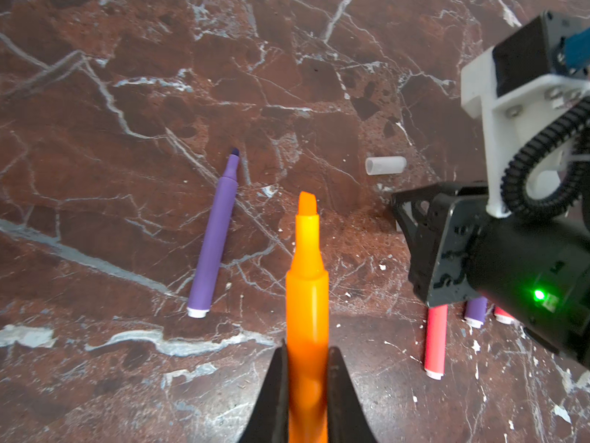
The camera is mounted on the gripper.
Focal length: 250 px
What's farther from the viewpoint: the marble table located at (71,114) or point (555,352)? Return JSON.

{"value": "marble table located at (71,114)"}

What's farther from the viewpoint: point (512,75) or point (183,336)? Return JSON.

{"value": "point (183,336)"}

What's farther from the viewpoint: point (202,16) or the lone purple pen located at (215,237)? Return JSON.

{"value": "point (202,16)"}

